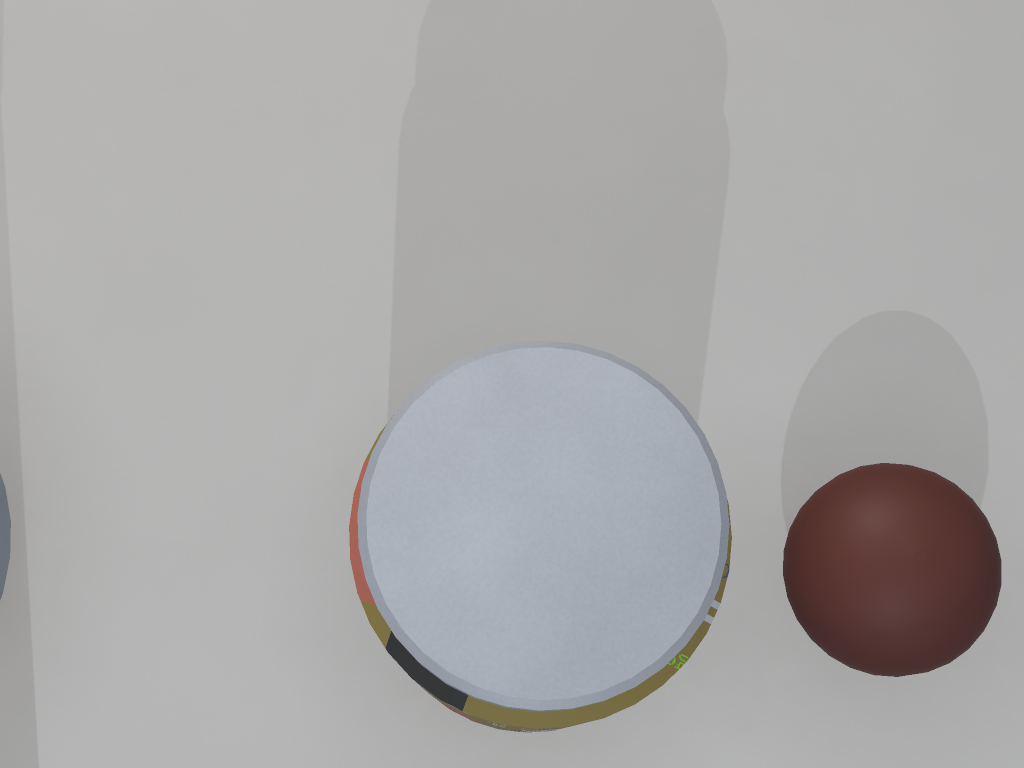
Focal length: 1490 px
**The jar located at (x=540, y=536) is how far from the camera? Use m.**
0.308 m

**How distant is the point at (x=896, y=119) from the point at (x=52, y=273)? Use m.**
0.261 m

**The ball located at (x=892, y=569) or the point at (x=52, y=273), which one's closer?**
the ball located at (x=892, y=569)

**Answer this for the image: the point at (x=896, y=119) closer to the camera than the point at (x=385, y=554)? Return a boolean.**
false

